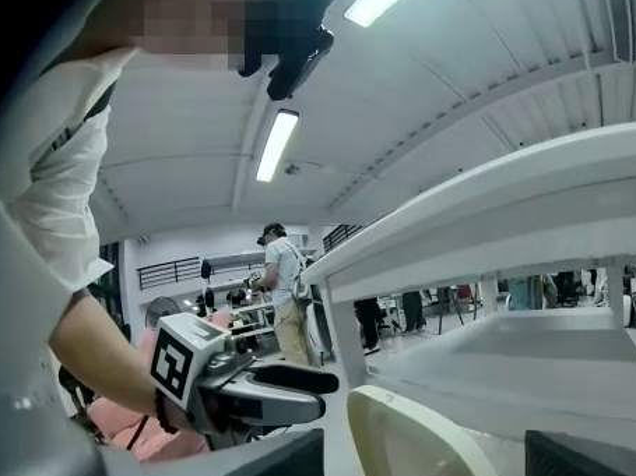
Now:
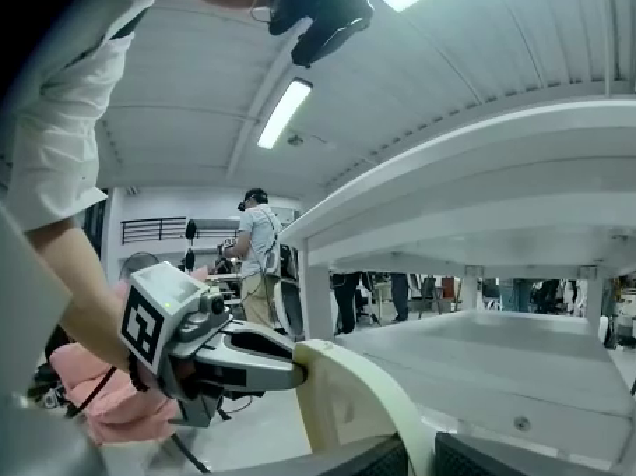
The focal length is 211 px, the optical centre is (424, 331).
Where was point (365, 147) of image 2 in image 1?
[361, 164]
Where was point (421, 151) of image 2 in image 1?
[434, 194]
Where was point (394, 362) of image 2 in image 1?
[432, 388]
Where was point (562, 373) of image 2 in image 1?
[594, 381]
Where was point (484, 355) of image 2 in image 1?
[516, 370]
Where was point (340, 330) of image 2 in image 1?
[364, 345]
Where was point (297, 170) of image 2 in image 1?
[299, 198]
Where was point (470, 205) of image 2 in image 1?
[490, 241]
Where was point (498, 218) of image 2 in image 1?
[520, 252]
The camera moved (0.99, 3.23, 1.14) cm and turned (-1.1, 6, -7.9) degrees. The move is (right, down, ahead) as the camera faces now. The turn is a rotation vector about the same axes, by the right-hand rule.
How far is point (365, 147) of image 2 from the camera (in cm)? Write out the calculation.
Match in image 1: (361, 164)
Lens distortion: too large to triangulate
Estimated depth ≈ 258.1 cm
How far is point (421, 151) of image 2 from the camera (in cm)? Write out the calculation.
Match in image 1: (434, 194)
Lens distortion: too large to triangulate
Estimated depth ≈ 13.6 cm
